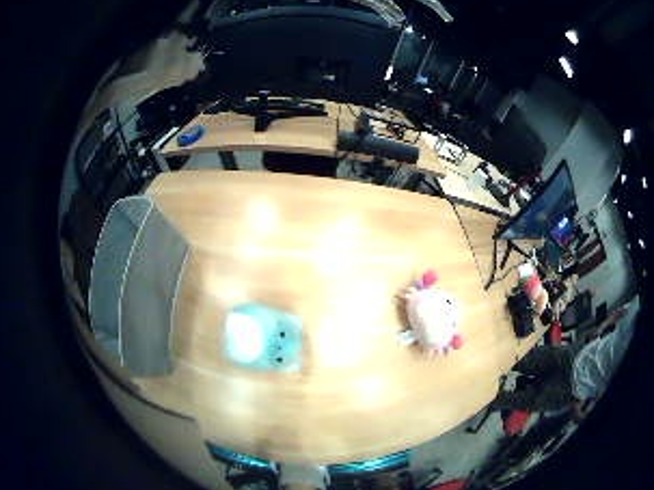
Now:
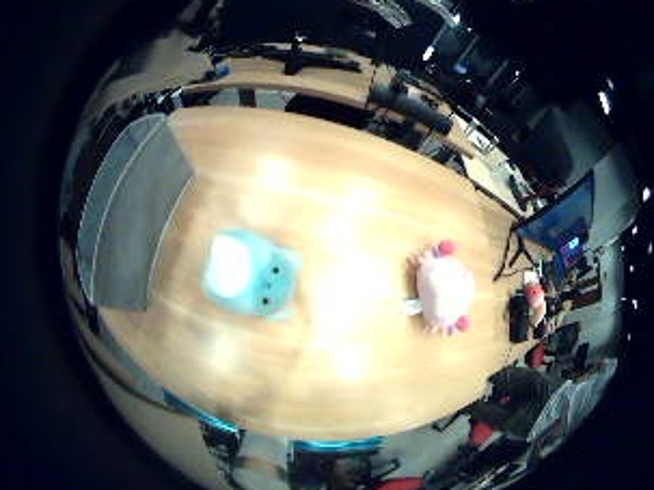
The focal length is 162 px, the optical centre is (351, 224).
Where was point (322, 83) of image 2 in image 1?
[292, 137]
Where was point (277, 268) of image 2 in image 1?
[283, 333]
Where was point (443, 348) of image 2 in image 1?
[443, 367]
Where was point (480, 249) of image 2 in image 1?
[466, 264]
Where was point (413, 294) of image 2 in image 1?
[406, 326]
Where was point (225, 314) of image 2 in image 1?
[245, 370]
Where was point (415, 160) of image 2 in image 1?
[390, 197]
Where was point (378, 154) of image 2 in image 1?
[355, 199]
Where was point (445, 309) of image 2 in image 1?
[436, 336]
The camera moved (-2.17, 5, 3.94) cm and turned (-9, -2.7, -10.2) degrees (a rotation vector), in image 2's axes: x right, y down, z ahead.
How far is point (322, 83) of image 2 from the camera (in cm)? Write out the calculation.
Match in image 1: (292, 137)
Lens distortion: too large to triangulate
Depth ≈ 40.9 cm
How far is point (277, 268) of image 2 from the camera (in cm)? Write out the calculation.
Match in image 1: (283, 333)
Lens distortion: too large to triangulate
Depth ≈ 18.4 cm
